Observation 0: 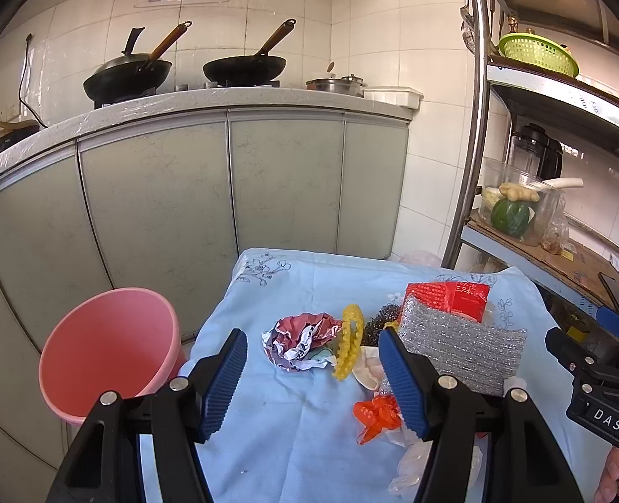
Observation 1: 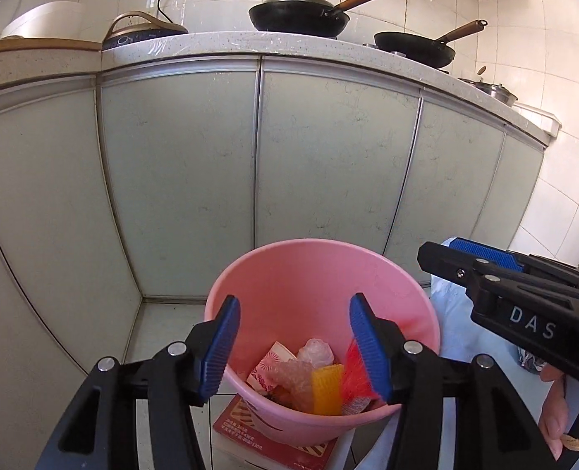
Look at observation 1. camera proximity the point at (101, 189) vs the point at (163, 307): the point at (101, 189)
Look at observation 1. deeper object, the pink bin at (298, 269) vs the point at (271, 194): the point at (271, 194)
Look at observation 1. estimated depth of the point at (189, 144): 20.0 in
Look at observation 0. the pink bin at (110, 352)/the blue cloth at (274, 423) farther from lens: the pink bin
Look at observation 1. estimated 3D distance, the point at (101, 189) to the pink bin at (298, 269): 20.5 in
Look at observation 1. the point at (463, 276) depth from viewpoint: 4.4 in
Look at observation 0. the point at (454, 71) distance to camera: 27.9 in
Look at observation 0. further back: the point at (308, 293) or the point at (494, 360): the point at (308, 293)
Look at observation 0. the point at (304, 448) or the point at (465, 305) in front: the point at (304, 448)
